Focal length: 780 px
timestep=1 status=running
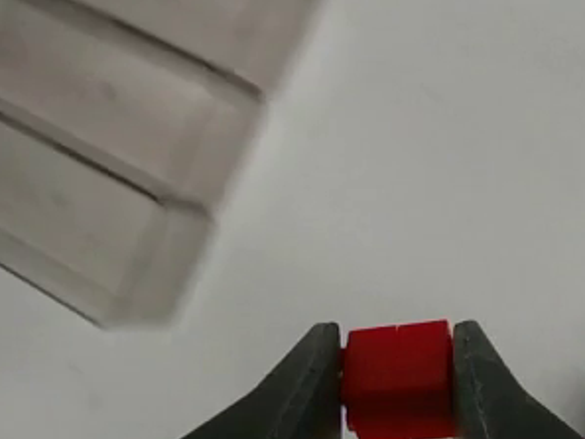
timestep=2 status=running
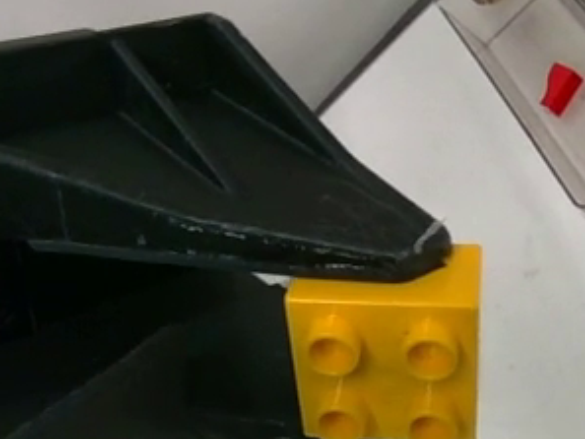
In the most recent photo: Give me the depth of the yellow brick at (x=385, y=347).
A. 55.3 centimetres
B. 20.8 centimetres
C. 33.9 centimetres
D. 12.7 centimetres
D. 12.7 centimetres
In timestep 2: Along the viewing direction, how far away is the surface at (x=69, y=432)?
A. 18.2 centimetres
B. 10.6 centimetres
B. 10.6 centimetres
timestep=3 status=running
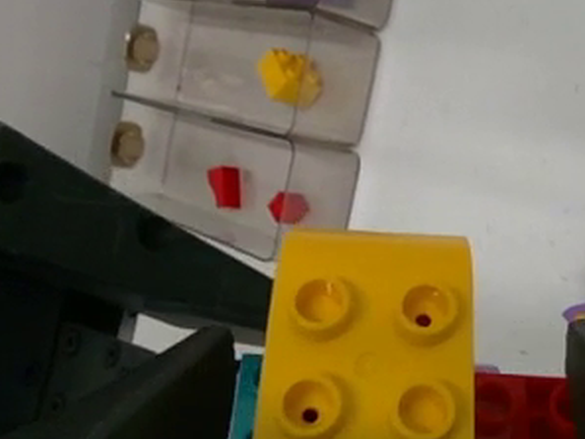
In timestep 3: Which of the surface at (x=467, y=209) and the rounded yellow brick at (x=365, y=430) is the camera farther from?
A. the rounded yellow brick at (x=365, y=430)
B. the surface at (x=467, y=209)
B. the surface at (x=467, y=209)
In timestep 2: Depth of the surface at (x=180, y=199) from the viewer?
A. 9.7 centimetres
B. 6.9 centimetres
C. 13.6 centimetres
C. 13.6 centimetres
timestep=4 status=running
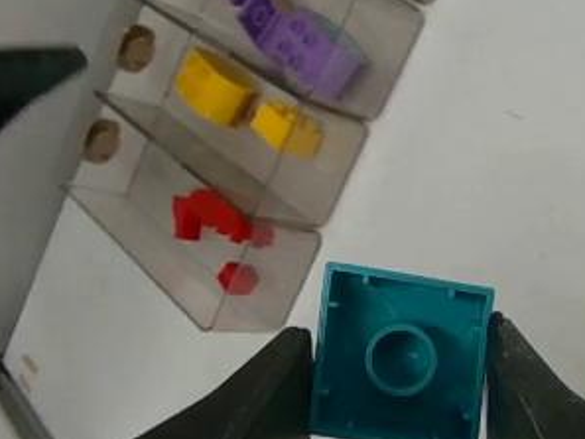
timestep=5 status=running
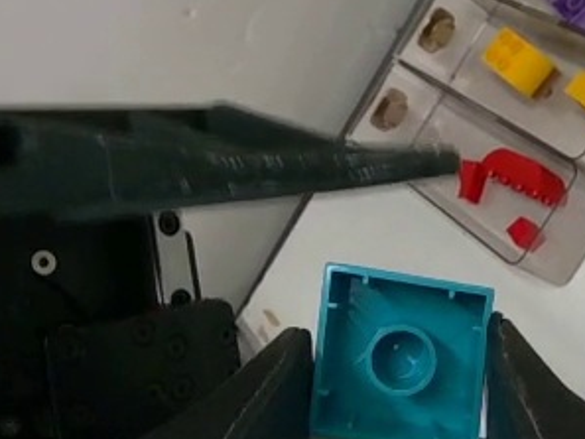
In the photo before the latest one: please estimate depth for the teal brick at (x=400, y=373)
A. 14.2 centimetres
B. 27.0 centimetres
A. 14.2 centimetres
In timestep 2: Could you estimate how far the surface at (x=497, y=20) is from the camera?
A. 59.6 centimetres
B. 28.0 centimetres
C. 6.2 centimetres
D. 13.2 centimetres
A. 59.6 centimetres
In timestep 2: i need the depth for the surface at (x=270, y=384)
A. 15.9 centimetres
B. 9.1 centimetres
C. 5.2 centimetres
A. 15.9 centimetres
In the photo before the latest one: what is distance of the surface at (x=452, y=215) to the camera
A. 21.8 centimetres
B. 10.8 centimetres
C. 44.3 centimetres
C. 44.3 centimetres
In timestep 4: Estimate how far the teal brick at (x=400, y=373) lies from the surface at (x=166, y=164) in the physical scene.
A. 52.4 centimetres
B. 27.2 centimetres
A. 52.4 centimetres
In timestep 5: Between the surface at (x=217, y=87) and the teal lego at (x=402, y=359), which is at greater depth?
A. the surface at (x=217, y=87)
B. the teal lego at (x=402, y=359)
A. the surface at (x=217, y=87)
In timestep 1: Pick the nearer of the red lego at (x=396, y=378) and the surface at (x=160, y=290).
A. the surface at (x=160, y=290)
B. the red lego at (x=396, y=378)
B. the red lego at (x=396, y=378)
